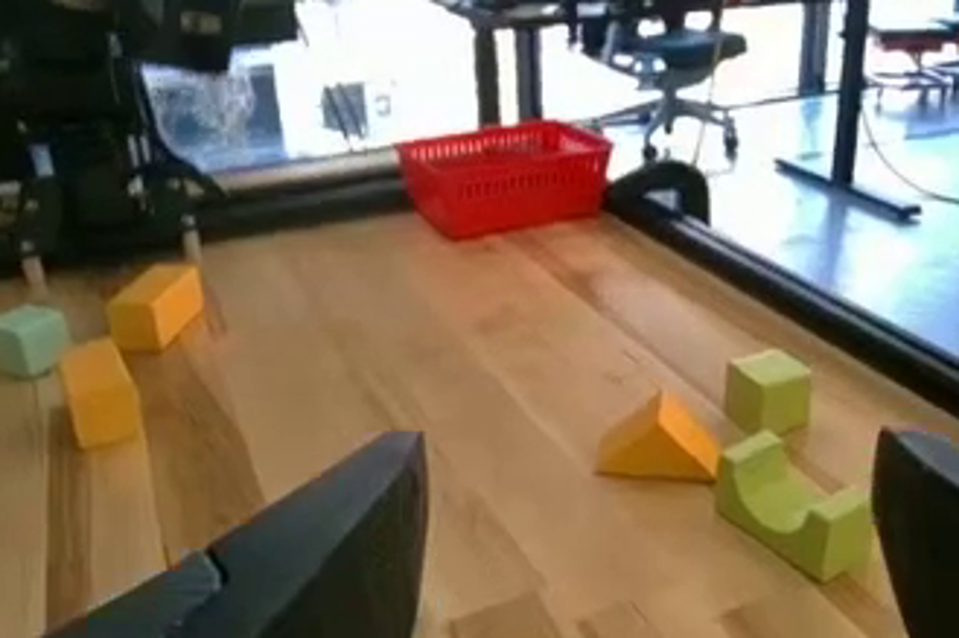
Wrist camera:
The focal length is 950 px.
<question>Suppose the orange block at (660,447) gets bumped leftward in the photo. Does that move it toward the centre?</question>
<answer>yes</answer>
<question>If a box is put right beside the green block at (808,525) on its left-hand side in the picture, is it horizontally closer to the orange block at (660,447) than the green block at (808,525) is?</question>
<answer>yes</answer>
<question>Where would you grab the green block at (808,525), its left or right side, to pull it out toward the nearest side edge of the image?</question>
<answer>right</answer>
